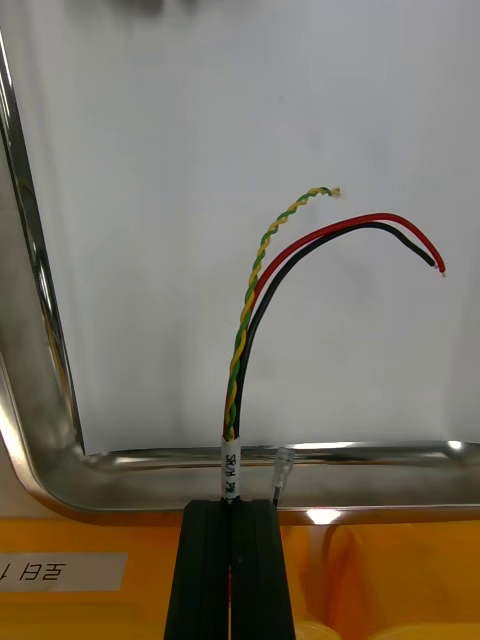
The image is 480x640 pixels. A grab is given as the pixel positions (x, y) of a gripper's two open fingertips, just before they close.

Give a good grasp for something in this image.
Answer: [[219, 291], [287, 321]]

